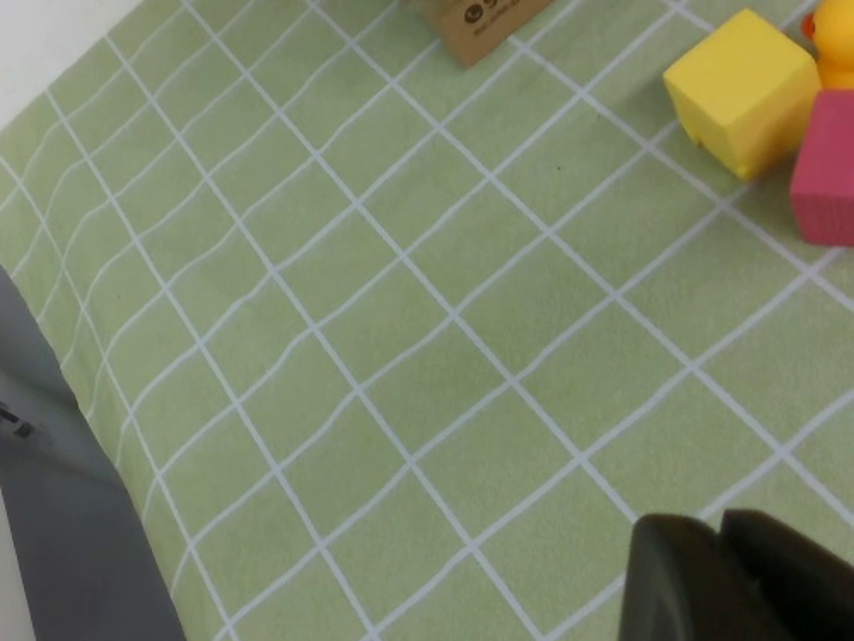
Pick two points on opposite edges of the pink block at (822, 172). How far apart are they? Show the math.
Real size ~ 4.9 cm
Edge pixels: (822, 93), (822, 243)
Apparent size = 243 - 93 = 150 px
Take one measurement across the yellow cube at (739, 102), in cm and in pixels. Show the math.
Real size ~ 4.9 cm
Edge pixels: (694, 139), (804, 50)
Apparent size = sqrt((804 - 694)**2 + (139 - 50)**2) = 141 px
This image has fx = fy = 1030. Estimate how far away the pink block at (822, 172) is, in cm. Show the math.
Depth = focal length * real size / apparent size = 1030 * 4.9 / 150 = 33.6 cm
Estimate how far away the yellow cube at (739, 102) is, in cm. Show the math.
Depth = focal length * real size / apparent size = 1030 * 4.9 / 141 = 35.8 cm
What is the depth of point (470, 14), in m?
0.442
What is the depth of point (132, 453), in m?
0.482
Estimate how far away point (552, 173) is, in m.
0.420
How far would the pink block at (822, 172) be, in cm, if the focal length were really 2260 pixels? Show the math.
Depth = focal length * real size / apparent size = 2260 * 4.9 / 150 = 73.8 cm
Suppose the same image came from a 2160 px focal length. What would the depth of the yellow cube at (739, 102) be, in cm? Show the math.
Depth = focal length * real size / apparent size = 2160 * 4.9 / 141 = 75.1 cm
